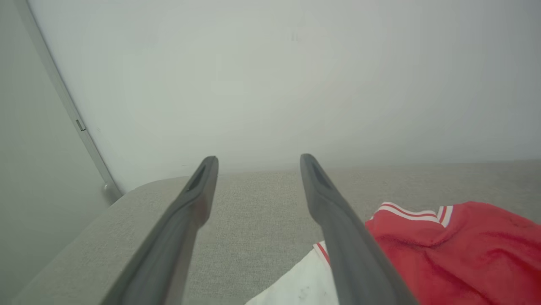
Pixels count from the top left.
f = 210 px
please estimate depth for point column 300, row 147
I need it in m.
Roughly 0.583 metres.
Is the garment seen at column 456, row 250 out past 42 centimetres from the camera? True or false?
False.
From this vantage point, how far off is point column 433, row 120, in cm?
It's 52.0 centimetres away.
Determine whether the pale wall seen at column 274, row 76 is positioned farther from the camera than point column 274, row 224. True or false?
True.
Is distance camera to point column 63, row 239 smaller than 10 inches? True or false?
False.
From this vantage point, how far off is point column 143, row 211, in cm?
That's 35.9 centimetres.
